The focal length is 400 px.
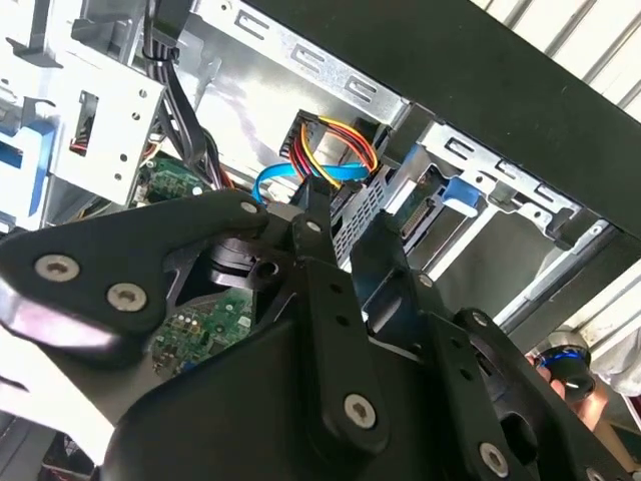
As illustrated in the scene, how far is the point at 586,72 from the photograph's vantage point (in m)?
0.31

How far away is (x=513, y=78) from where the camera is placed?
139mm

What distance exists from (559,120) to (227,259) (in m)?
0.13

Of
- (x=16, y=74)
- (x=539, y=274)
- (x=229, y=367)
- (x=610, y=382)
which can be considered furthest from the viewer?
(x=610, y=382)

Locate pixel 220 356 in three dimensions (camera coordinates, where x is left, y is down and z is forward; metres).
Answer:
(0.017, 0.021, 0.070)

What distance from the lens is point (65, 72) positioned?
0.15 metres

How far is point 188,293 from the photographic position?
10.2 cm

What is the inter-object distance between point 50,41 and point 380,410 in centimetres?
17.1

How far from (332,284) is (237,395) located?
3.5 centimetres

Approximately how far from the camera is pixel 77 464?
12.99 inches

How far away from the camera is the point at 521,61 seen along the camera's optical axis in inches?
5.36

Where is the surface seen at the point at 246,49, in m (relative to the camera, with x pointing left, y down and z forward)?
(0.053, -0.141, 0.295)

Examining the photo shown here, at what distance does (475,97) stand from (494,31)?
22 mm

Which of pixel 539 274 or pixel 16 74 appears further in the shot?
pixel 539 274

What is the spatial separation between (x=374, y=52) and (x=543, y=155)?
0.08m

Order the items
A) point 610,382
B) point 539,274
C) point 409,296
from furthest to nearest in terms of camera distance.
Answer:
point 610,382
point 539,274
point 409,296

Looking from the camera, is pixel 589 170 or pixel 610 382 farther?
pixel 610 382

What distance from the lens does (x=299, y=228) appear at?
4.66 inches

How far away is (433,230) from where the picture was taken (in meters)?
0.20

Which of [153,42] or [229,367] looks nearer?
[229,367]

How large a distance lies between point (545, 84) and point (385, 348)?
4.52 inches

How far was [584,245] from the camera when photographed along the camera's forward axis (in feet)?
0.60

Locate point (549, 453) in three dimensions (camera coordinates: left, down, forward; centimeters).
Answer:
(-4.9, 4.5, 8.3)
